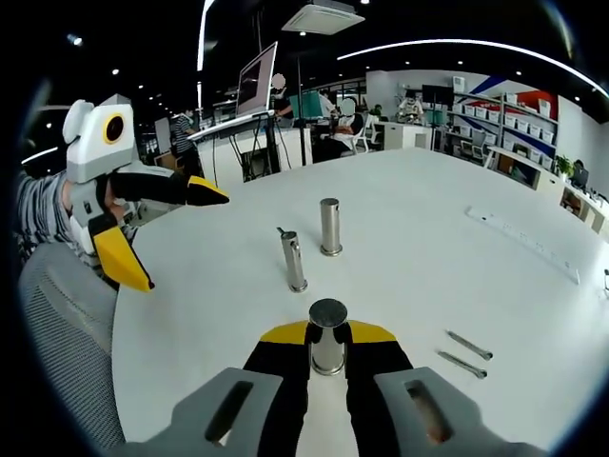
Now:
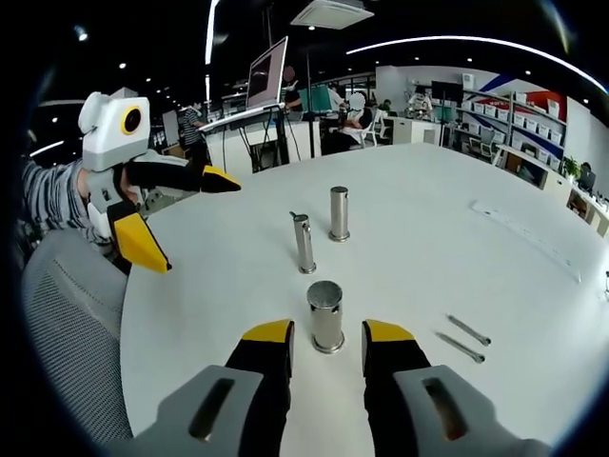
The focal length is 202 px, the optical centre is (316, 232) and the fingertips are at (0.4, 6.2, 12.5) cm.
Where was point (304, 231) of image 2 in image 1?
[293, 249]
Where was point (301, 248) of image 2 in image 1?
[290, 266]
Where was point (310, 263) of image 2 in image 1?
[301, 281]
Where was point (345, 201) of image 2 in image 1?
[336, 213]
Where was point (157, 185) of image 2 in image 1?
[142, 197]
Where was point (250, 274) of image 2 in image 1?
[239, 292]
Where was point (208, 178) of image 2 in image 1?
[194, 190]
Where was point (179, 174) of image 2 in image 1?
[164, 186]
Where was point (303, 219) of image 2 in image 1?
[291, 236]
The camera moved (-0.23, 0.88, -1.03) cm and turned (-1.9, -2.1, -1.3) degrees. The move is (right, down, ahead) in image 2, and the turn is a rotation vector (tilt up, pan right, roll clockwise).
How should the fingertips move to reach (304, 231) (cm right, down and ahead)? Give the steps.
Match in image 1: (293, 249)
Lens distortion: small
Corrected for the turn = (293, 249) rotated by (1.9, 2.1, 1.3) degrees = (300, 242)
Shift in y = 242 - 231 = 11 px
Pixels from centre = 242 - 232 = 10 px
Depth = (focal length * move down - pixels from centre * move ahead) / shift = (202 * 0.88 - 10 * (-1.03)) / 11 = (177.76 - (-10.3)) / 11 = 188.06 / 11 = 17.1 cm
Right of the camera = (x - centre x) * depth / focal length = (304 - 316) * 17.1 / 202 = -1.0 cm
Down from the camera = (y - centre y) * depth / focal length = (231 - 232) * 17.1 / 202 = -0.1 cm
Offset = (right, down, depth) - fingertips = (-1.0, -0.1, 17.1) - (0.4, 6.2, 12.5) = (-1.4, -6.3, 4.6) cm
Is that point where the fingertips would close? no
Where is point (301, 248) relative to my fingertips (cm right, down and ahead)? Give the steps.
Match in image 1: (290, 266)
Lens distortion: small
Corrected for the turn = (290, 266) rotated by (1.9, 2.1, 1.3) degrees = (297, 259)
Shift in y = 259 - 248 = 11 px
Pixels from centre = 259 - 232 = 27 px
Depth = (focal length * move down - pixels from centre * move ahead) / shift = (202 * 0.88 - 27 * (-1.03)) / 11 = (177.76 - (-27.81)) / 11 = 205.57 / 11 = 18.7 cm
Right of the camera = (x - centre x) * depth / focal length = (301 - 316) * 18.7 / 202 = -1.4 cm
Down from the camera = (y - centre y) * depth / focal length = (248 - 232) * 18.7 / 202 = 1.5 cm
Offset = (right, down, depth) - fingertips = (-1.4, 1.5, 18.7) - (0.4, 6.2, 12.5) = (-1.8, -4.7, 6.2) cm
Is that point where the fingertips would close? no
